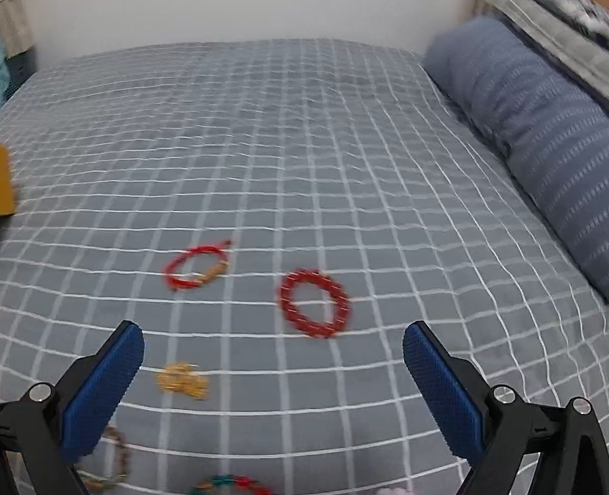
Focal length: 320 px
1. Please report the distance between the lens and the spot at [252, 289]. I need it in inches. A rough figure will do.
~13in
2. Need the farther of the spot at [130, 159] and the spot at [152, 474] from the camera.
The spot at [130, 159]
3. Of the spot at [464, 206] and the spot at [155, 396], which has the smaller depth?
The spot at [155, 396]
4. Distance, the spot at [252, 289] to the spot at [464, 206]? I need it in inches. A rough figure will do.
~14in
